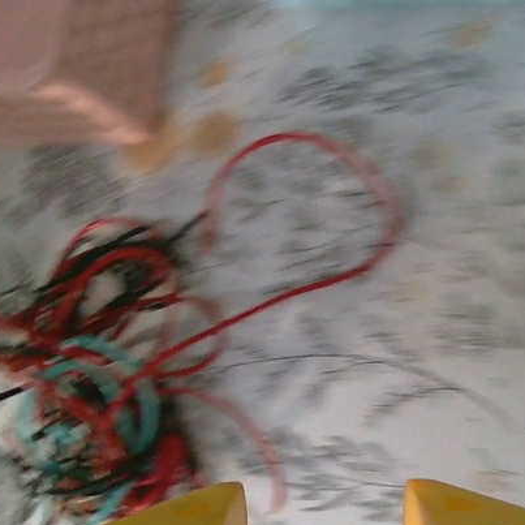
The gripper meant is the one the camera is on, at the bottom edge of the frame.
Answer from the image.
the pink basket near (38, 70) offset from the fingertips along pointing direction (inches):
7
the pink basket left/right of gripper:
left
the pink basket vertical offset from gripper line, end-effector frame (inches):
up 3
